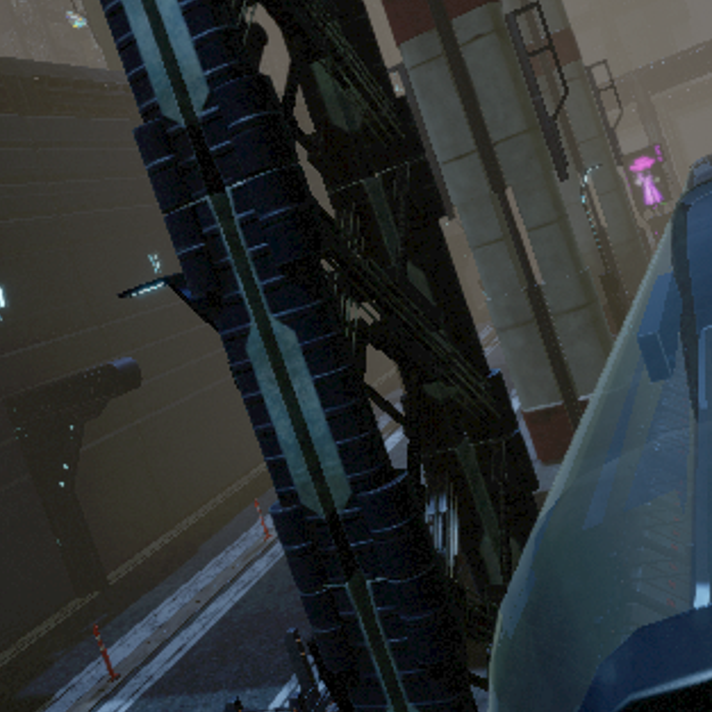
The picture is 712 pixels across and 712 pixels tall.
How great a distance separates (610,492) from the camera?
41.8 ft

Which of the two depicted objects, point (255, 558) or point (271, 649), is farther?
point (255, 558)

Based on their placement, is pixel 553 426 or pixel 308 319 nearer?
pixel 308 319

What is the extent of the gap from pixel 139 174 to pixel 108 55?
10023mm

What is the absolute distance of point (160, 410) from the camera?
21.9m

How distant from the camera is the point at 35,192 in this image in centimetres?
1971

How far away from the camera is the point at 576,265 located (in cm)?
1379

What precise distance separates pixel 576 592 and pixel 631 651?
10.0 meters

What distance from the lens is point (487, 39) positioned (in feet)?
43.4

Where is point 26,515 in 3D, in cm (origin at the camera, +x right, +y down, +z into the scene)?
(-734, 345, 1785)

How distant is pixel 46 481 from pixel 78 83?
40.1 ft

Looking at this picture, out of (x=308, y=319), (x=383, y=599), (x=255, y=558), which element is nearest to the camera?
(x=308, y=319)

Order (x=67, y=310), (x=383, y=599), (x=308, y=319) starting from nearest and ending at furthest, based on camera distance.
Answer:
(x=308, y=319) < (x=383, y=599) < (x=67, y=310)

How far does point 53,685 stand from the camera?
1409 cm

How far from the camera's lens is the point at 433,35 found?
13659 mm

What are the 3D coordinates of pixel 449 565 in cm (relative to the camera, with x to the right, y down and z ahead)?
(96, 203, 748)

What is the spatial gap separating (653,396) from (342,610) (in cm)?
968

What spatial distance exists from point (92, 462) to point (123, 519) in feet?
5.99

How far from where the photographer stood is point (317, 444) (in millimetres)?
5392

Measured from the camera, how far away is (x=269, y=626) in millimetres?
12957

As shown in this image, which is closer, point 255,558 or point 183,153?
point 183,153

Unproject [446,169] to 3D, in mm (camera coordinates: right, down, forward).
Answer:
(1872, -3820, 14293)

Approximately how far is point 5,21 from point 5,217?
4800 centimetres
